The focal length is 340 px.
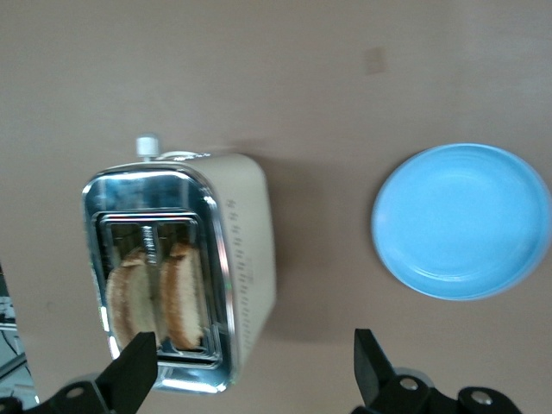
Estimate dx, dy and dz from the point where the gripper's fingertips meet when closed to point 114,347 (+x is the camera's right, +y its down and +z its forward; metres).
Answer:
(-0.148, 0.069, 0.154)

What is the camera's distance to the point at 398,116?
0.416 meters

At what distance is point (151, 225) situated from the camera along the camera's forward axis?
12.63 inches

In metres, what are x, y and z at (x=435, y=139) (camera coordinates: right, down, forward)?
(0.195, -0.089, 0.413)

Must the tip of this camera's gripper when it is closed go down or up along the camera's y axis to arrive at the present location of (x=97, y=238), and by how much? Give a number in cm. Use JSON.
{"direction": "up", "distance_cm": 3.4}

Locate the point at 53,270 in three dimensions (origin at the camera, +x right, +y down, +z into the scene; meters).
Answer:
(-0.408, 0.108, 0.598)

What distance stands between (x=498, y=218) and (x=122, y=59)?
55.0 centimetres

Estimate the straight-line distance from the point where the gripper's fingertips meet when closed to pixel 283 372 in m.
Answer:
0.424

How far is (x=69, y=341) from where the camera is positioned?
2.061ft

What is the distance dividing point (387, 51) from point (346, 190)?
178 mm

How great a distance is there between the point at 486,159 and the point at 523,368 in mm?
296

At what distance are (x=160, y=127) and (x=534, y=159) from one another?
49.1cm

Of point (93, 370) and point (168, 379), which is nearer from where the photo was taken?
point (168, 379)

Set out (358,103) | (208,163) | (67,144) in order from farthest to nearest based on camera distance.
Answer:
(67,144) > (358,103) > (208,163)

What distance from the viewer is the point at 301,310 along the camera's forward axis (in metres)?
0.506

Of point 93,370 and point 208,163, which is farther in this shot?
point 93,370

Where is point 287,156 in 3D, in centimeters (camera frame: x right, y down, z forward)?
(1.2, -7.4, 45.9)

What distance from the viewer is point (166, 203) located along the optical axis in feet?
1.012

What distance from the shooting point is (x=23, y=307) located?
63.5 cm

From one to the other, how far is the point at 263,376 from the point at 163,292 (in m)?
0.336

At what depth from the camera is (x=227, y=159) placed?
0.395m

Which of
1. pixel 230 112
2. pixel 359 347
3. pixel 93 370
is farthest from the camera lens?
pixel 93 370

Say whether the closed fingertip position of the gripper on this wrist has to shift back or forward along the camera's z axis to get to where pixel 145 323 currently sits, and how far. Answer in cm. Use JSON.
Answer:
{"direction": "forward", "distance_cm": 15.9}

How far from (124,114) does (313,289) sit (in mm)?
384

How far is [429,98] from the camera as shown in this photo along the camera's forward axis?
0.405 meters

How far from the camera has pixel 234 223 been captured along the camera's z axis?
335 millimetres

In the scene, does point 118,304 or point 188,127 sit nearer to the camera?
point 118,304
